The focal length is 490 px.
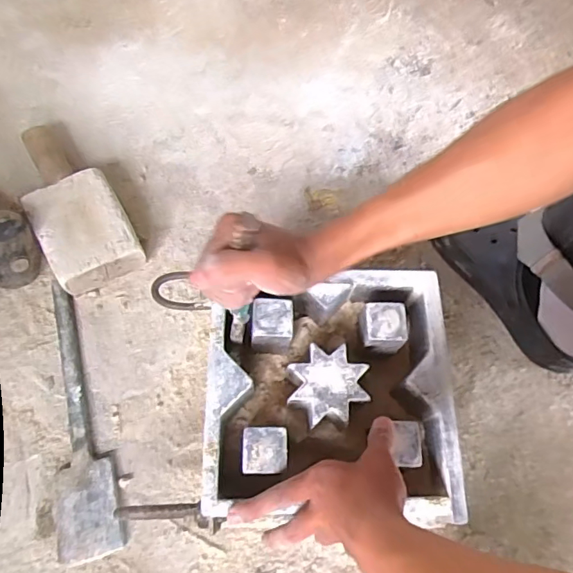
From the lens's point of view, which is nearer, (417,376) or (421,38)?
(417,376)

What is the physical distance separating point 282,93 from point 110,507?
590 mm

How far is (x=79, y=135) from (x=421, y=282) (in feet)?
1.713

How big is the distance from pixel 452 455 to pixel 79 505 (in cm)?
38.6

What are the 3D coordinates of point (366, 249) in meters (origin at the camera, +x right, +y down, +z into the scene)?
(0.062, -0.029, 0.382)

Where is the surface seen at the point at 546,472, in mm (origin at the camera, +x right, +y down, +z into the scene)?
(291, 208, 545)

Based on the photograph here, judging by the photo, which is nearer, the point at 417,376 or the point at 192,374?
the point at 417,376

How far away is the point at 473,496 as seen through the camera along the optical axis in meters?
0.544

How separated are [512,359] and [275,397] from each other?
1.002 feet

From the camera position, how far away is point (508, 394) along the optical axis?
22.93 inches

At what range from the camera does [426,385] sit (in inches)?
17.93

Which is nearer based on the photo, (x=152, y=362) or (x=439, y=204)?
(x=439, y=204)

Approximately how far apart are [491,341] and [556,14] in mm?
625

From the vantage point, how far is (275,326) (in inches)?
18.58

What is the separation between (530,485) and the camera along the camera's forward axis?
21.25 inches

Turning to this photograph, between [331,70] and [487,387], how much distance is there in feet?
1.686

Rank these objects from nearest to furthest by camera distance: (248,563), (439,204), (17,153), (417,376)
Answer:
(439,204)
(417,376)
(248,563)
(17,153)

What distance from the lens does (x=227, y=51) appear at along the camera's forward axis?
0.749 meters

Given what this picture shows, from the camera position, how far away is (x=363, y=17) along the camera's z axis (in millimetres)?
813

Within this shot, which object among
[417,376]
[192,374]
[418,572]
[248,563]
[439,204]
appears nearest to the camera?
[418,572]

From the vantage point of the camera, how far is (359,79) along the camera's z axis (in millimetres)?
754

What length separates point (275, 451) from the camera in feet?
1.406

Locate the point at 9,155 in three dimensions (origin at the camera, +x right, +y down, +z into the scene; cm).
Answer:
(-38.6, -18.3, 69.1)
